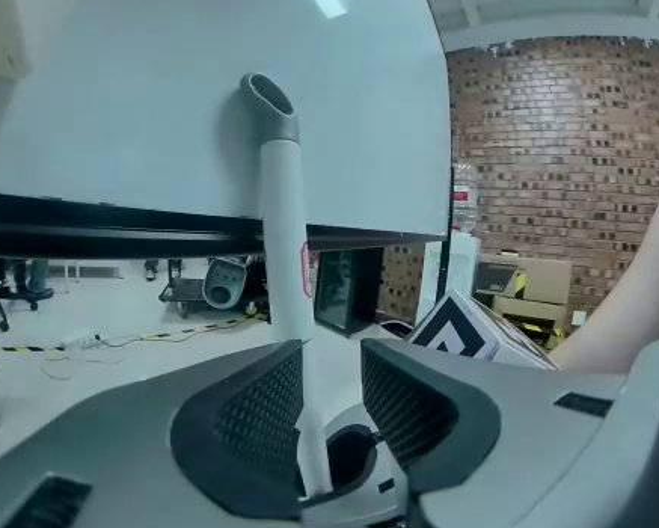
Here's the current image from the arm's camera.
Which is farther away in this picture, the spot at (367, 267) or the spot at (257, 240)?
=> The spot at (367, 267), it's more distant.
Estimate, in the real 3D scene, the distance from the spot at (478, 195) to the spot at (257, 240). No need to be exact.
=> It's about 170 cm.
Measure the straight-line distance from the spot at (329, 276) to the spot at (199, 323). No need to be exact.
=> roughly 102 cm
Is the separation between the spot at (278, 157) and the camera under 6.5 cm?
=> No
